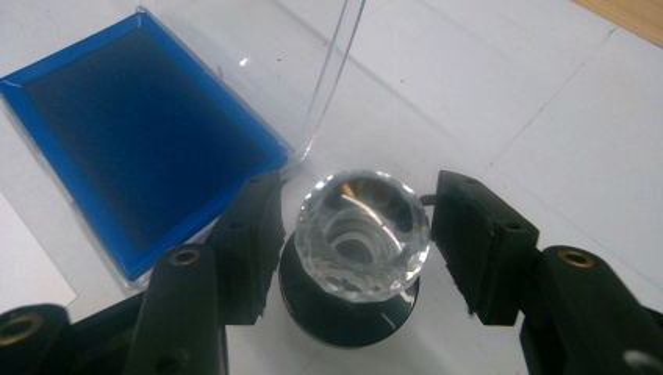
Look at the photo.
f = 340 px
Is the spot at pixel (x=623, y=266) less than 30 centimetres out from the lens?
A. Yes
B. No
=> A
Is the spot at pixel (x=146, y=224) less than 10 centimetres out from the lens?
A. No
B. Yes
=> A
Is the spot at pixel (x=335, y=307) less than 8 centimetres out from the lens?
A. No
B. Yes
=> A
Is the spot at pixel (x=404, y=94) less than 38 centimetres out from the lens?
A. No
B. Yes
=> B
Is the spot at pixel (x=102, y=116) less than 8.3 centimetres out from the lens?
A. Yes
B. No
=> B
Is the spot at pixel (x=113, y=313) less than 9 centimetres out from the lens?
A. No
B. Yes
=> B
